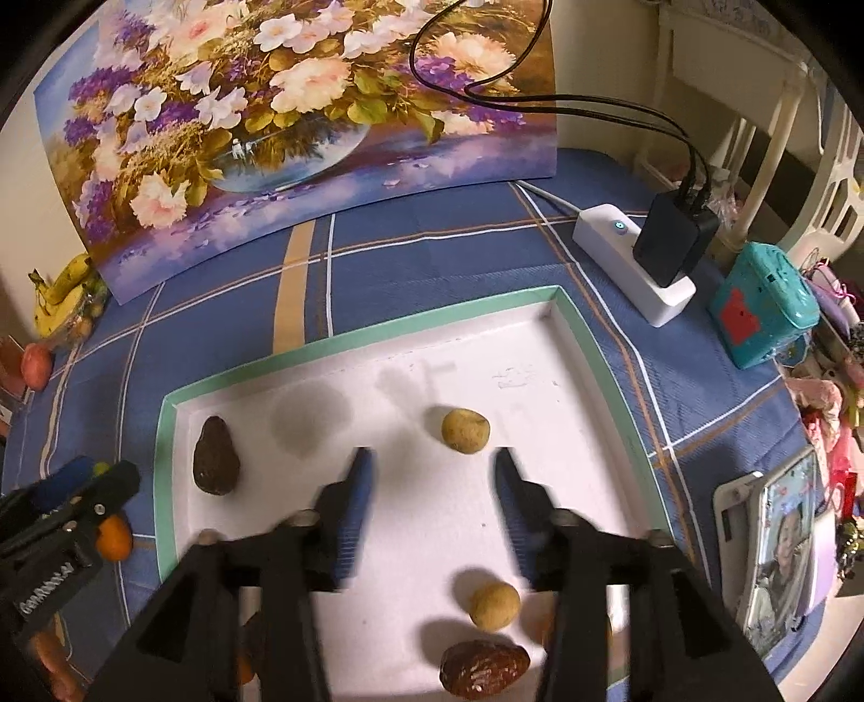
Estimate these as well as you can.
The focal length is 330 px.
Query: If the small yellow-brown speckled fruit at pixel (x=463, y=427) slid into the brown fruit at pixel (x=214, y=461), which way would the brown fruit at pixel (x=214, y=461) get knocked from the camera's view, left or right?
Result: left
Query: If I tell a helper to swap the small yellow-brown speckled fruit at pixel (x=463, y=427) with the brown fruit at pixel (x=214, y=461), in which direction would they carry the brown fruit at pixel (x=214, y=461) across the image, left or right?
Result: right
